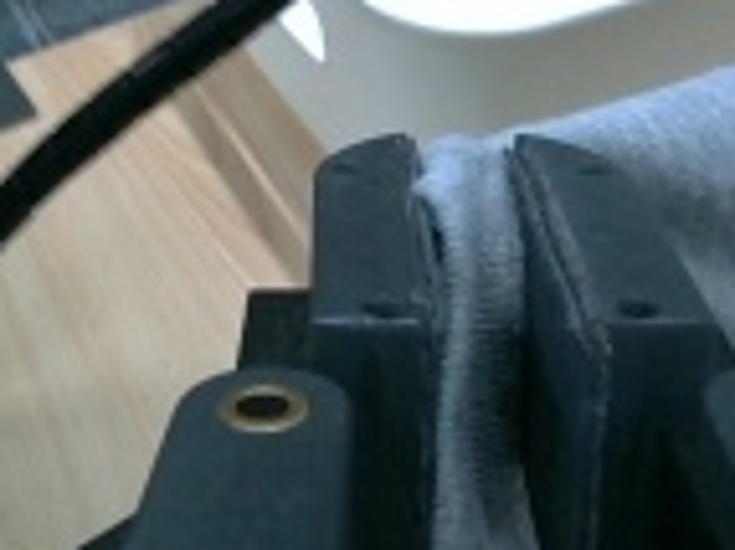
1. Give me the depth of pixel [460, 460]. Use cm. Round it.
10 cm.
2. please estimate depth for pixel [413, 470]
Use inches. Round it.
Roughly 3 in from the viewpoint.
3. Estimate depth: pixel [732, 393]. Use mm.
I'd estimate 72 mm.
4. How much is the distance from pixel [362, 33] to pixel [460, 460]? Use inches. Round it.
Just about 8 in.
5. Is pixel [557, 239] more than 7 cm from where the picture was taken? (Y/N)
Y.
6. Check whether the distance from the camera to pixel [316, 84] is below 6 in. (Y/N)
N.
